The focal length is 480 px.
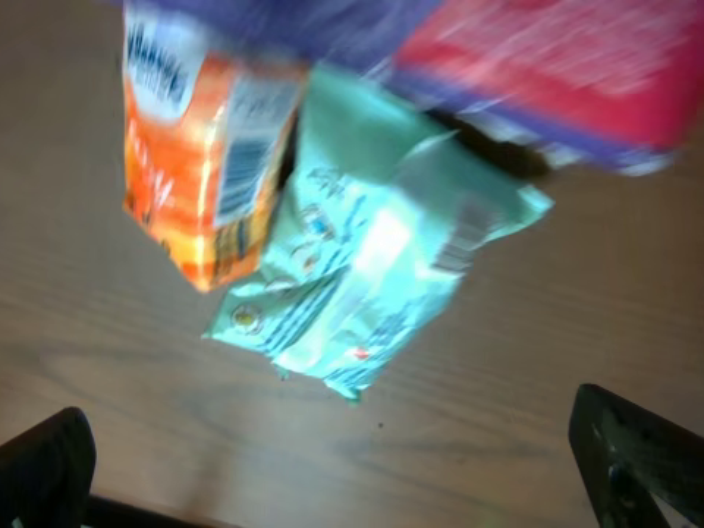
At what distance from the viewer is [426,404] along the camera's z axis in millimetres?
241

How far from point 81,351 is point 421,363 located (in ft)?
0.60

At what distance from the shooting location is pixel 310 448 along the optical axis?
278mm

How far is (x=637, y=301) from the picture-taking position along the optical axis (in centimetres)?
19.1

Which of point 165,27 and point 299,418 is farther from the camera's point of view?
point 299,418

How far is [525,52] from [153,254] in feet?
0.56

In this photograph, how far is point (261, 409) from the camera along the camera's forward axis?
0.860 ft

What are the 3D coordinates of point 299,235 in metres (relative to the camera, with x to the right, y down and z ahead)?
(-0.017, -0.009, 0.153)

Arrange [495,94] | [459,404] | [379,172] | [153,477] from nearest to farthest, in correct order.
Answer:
[495,94] < [379,172] < [459,404] < [153,477]

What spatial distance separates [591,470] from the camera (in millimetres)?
92

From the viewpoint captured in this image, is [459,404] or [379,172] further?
[459,404]

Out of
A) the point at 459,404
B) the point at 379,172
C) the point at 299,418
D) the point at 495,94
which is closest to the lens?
the point at 495,94

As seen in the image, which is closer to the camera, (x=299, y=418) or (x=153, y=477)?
(x=299, y=418)

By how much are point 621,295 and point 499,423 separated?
0.299 feet

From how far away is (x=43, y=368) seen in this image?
0.27 metres

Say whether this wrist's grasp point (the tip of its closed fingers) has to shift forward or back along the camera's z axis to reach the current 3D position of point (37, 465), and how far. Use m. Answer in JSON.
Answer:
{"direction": "back", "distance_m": 0.020}

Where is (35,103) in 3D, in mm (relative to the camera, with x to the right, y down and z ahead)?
(-119, -60, 169)

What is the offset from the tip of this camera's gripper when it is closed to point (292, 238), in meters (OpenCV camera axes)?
(-0.012, -0.043, 0.060)

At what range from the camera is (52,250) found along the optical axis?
211mm

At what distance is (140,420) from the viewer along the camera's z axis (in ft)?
0.94

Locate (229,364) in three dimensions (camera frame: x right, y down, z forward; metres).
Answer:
(-0.064, 0.052, 0.243)

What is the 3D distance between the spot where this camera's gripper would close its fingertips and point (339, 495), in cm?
23.9

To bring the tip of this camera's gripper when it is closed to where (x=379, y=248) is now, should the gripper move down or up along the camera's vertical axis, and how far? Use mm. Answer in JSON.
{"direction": "up", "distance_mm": 39}

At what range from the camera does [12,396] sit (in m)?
0.29

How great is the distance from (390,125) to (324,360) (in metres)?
0.09

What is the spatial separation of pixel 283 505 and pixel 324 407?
117 millimetres

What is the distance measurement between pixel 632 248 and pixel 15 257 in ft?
0.87
